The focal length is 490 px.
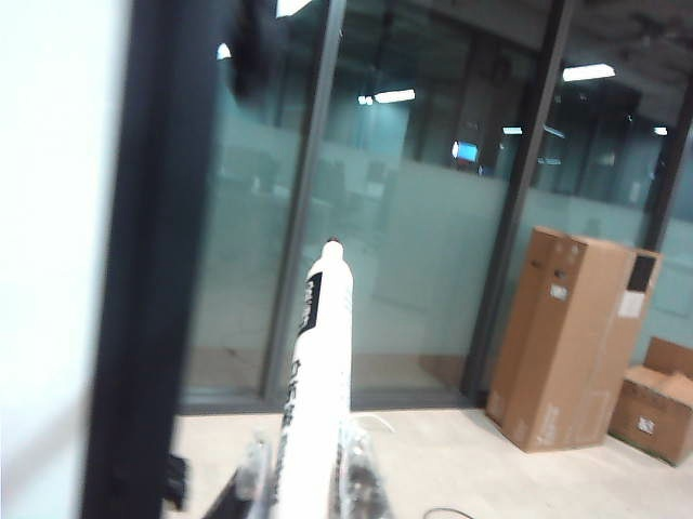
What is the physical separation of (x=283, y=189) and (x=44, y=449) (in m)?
1.770

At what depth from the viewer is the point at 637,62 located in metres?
2.406

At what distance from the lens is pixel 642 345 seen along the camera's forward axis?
293.0 centimetres

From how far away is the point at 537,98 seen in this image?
7.378ft

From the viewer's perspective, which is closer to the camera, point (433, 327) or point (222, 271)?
point (222, 271)

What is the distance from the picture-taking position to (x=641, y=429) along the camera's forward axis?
8.589ft

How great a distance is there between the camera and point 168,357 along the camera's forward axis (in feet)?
0.639

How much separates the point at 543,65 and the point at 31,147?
7.938 feet

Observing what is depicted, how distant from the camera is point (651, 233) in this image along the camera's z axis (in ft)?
9.014

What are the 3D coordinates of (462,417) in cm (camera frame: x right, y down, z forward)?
(56.9, 82.8, 255.1)

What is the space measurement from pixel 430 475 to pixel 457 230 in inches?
42.13

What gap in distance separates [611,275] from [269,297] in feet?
5.076

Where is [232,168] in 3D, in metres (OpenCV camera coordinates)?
(-0.447, -0.334, 1.831)

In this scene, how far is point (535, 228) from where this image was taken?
2405 millimetres

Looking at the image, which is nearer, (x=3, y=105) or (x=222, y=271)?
(x=3, y=105)

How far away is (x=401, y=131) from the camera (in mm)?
2062

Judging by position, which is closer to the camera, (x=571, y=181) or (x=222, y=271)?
(x=222, y=271)

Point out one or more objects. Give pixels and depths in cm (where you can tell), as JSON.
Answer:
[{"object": "glass partition", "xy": [423, 250]}, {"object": "pen", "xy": [323, 323], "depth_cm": 12.6}]
